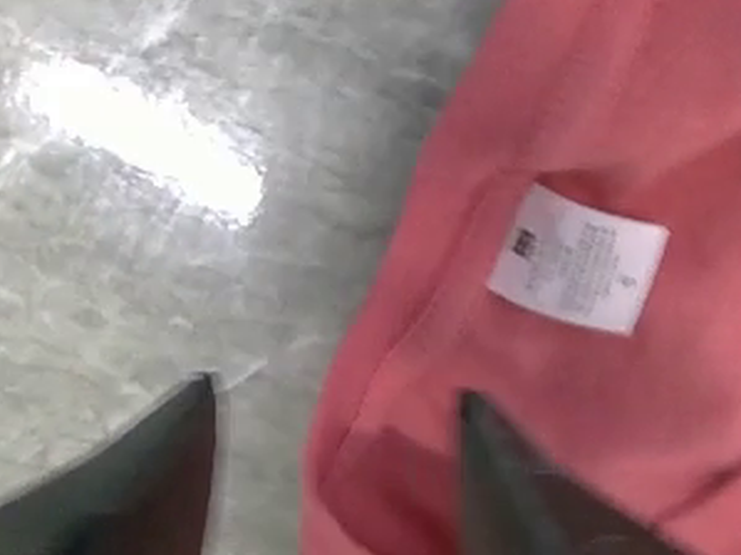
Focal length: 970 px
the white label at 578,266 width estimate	3.3 cm
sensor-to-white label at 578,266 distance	20.6 cm
